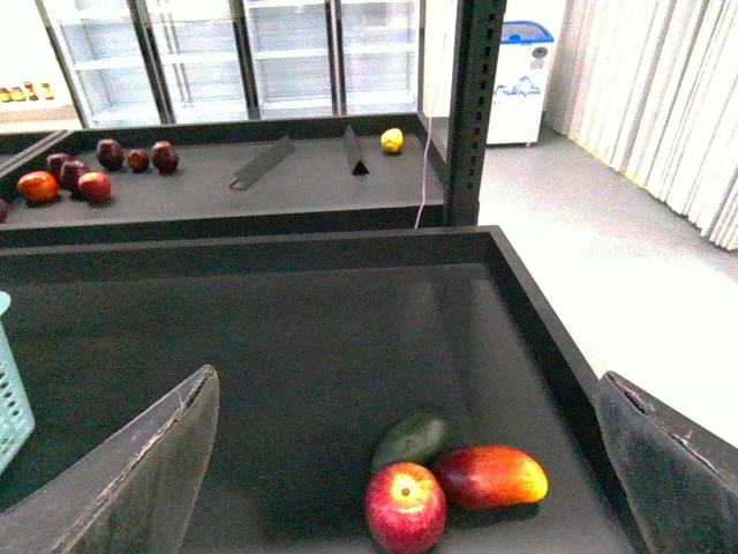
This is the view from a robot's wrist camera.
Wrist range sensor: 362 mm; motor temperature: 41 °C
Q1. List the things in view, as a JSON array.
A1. ["round red fruit", "red and orange elongated fruit", "dark green elongated fruit", "yellow fruit", "dark red round fruits", "black display bins", "glass-door cabinets", "white and blue freezer", "white curtain", "gripper fingers"]

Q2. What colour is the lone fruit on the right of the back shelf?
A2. Yellow

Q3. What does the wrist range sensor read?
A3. 362 mm

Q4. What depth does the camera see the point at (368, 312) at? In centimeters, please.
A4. 77.4

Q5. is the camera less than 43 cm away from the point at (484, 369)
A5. no

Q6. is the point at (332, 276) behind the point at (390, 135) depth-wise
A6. no

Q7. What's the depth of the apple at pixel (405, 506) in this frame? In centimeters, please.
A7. 42.4

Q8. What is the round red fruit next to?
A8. It is next to a red and orange elongated fruit and a dark green one.

